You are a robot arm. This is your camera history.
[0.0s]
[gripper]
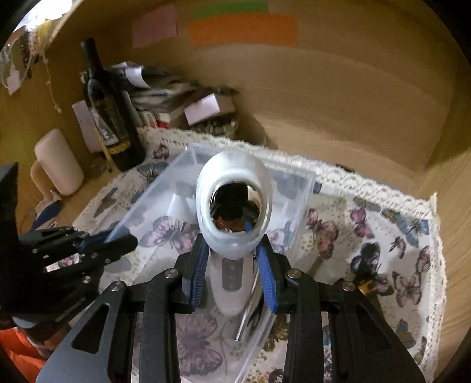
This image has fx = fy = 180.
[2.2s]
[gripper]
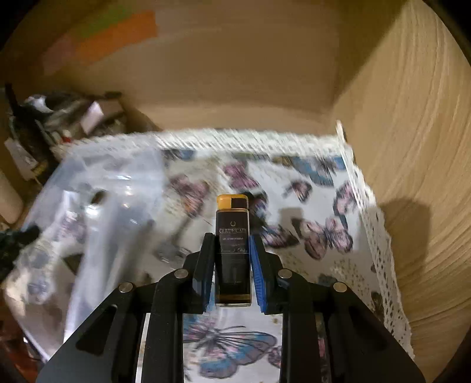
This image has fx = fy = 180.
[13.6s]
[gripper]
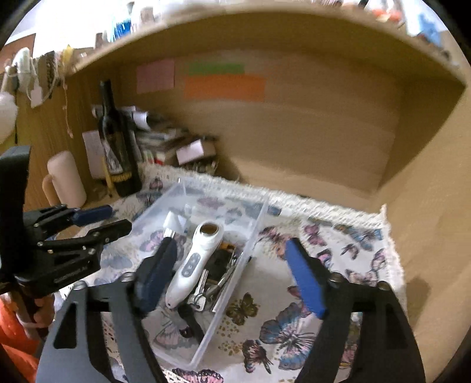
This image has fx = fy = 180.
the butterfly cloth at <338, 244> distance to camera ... 28.3 cm
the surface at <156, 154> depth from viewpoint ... 40.3 cm
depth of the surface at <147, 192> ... 40.8 cm
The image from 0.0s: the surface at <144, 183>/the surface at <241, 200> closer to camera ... the surface at <241, 200>
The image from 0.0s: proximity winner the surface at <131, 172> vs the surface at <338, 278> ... the surface at <338, 278>
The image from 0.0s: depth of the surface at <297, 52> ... 21.4 cm
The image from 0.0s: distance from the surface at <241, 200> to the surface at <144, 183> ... 24.4 cm
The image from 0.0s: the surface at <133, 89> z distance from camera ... 27.3 cm
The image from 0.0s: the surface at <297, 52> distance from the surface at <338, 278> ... 33.5 cm
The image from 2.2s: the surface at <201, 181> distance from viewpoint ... 24.2 cm
